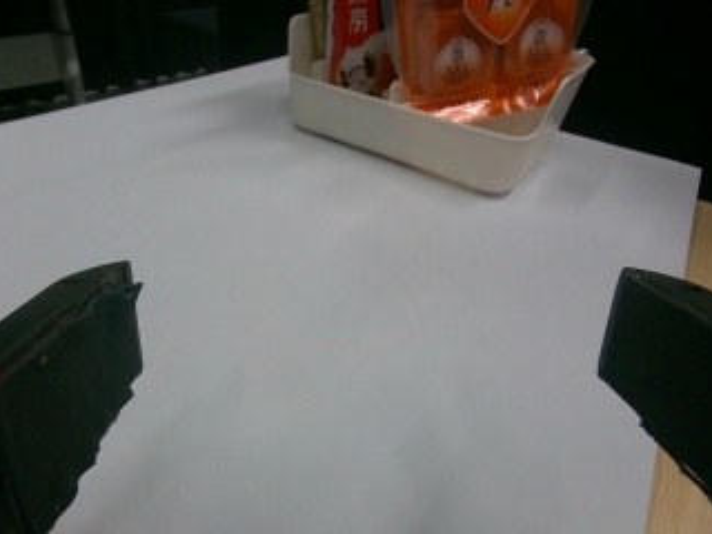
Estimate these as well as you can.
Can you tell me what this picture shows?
A white bin holding orange and red packages stands at the far side of a white surface, with two dark gripper fingers in the foreground.

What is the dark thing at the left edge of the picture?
It looks like one of the gripper's fingers, dark with a ragged edge.

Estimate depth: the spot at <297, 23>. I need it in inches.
17 in

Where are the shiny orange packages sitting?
In the white bin

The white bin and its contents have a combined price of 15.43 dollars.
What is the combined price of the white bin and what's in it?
15.43 dollars

